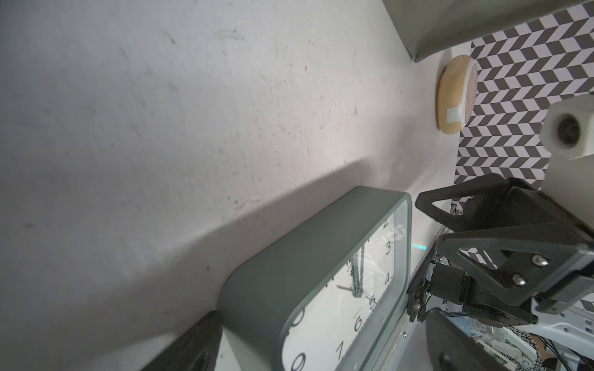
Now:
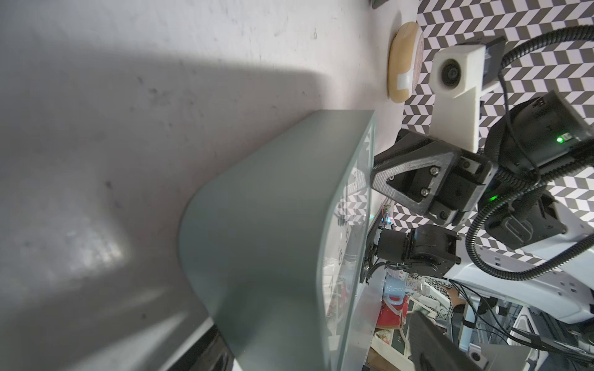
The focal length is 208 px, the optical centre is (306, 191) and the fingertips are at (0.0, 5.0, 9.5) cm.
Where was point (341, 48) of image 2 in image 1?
[382, 108]
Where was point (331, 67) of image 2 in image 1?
[372, 129]
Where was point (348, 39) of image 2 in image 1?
[388, 98]
